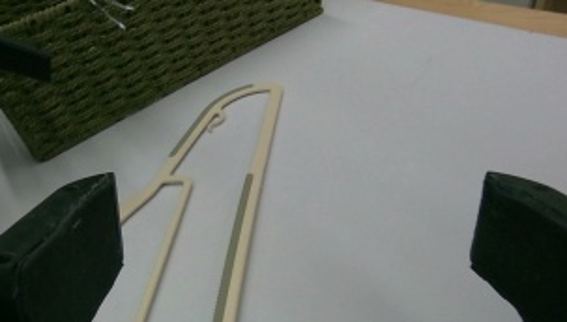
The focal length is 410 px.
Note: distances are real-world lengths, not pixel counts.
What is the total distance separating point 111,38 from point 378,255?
0.295 m

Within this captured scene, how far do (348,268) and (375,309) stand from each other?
2.9cm

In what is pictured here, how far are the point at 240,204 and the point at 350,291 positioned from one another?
0.320ft

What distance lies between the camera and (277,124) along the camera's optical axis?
35.8 cm

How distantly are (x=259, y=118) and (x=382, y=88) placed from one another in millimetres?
115

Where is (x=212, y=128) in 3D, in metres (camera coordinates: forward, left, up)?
(0.367, 0.065, 0.030)

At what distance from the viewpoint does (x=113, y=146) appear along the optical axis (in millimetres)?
370

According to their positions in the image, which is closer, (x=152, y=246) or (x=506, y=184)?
(x=506, y=184)

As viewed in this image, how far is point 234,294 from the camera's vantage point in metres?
0.231

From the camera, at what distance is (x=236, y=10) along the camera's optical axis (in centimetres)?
43.5

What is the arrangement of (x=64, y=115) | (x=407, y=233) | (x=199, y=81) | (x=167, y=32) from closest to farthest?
(x=407, y=233) < (x=64, y=115) < (x=167, y=32) < (x=199, y=81)

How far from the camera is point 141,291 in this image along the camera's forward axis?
24.6 centimetres

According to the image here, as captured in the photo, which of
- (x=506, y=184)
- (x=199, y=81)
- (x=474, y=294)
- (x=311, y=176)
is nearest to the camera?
(x=506, y=184)

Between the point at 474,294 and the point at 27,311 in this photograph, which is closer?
the point at 27,311

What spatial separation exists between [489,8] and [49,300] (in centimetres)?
56.4

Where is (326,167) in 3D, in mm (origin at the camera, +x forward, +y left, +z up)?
(306, -32, -5)

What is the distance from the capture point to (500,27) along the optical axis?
42.5 cm

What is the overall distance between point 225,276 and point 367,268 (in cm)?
8.4

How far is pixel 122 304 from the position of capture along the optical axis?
240 millimetres

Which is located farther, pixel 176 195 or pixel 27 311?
pixel 176 195

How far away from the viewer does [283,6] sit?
1.555 feet

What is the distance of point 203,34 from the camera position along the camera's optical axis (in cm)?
42.1

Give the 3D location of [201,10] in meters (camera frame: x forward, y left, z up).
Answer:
(0.408, 0.084, 0.153)
